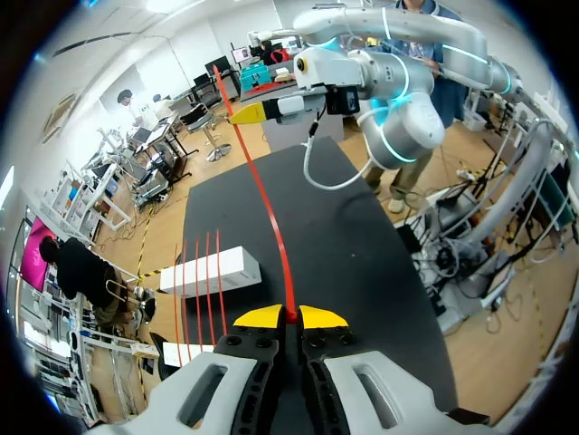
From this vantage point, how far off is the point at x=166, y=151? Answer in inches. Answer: ~94 inches
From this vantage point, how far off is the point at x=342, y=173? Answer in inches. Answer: ~25 inches
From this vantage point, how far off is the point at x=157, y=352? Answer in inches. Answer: ~42 inches
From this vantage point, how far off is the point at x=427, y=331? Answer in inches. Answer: ~13 inches
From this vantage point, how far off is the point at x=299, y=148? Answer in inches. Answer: ~30 inches
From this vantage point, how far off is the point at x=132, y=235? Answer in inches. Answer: ~80 inches
